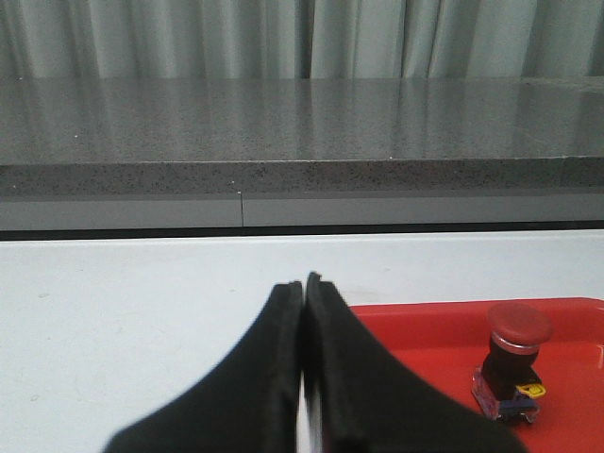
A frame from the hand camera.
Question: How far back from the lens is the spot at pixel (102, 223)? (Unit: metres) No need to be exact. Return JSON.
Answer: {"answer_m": 0.56}

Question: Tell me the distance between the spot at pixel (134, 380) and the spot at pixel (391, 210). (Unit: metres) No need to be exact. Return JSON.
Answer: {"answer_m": 0.35}

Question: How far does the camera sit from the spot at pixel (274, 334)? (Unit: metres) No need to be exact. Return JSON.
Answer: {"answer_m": 0.09}

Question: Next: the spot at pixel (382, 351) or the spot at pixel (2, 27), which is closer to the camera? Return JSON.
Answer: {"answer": "spot at pixel (382, 351)"}

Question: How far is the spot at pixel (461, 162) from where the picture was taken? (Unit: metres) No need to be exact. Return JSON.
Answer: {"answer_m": 0.54}

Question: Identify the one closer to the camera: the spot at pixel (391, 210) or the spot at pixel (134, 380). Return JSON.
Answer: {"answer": "spot at pixel (134, 380)"}

